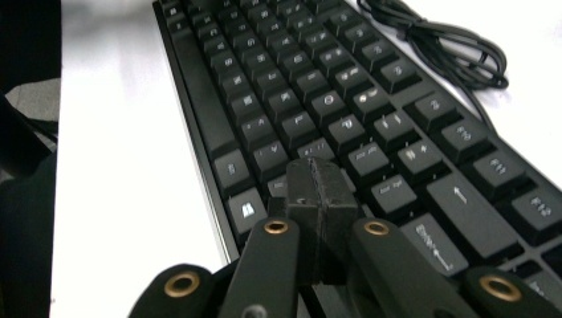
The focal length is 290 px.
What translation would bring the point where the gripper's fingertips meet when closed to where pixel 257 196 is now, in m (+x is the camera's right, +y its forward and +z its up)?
(-0.019, 0.017, -0.010)

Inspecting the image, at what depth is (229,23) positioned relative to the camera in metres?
0.206

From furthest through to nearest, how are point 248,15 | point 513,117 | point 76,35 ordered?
point 76,35
point 248,15
point 513,117

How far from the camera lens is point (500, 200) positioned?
110 mm

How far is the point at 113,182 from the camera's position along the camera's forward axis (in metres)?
0.173

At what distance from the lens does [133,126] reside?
19.5cm

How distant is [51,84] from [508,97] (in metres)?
1.719

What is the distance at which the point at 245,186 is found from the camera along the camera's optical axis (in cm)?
13.6

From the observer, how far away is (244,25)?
0.657 feet

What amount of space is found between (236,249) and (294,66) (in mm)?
106

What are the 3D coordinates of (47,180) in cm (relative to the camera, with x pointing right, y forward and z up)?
(-21.3, 26.1, -2.0)

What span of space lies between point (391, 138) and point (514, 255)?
0.061m

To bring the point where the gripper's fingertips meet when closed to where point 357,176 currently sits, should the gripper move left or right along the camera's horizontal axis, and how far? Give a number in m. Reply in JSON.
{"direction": "right", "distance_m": 0.025}

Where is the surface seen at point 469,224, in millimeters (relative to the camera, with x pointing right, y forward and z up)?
(69, 105, -24)

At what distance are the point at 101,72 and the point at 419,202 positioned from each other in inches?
9.90

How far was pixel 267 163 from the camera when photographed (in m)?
0.137

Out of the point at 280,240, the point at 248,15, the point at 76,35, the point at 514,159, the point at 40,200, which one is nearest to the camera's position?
the point at 280,240

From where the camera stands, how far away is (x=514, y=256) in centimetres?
10.0

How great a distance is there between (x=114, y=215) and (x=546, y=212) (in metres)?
0.197

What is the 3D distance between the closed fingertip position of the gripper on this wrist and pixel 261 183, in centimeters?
2.9

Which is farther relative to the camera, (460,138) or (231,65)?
(231,65)

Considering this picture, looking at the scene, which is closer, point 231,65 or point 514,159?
point 514,159

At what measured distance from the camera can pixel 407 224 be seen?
0.360 feet

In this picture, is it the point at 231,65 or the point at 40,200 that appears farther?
the point at 40,200

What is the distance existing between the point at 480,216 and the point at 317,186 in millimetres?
71

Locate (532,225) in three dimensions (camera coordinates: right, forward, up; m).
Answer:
(0.088, 0.100, -0.023)

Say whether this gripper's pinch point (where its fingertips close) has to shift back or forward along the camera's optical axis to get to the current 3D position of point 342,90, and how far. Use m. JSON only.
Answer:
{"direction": "forward", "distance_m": 0.040}
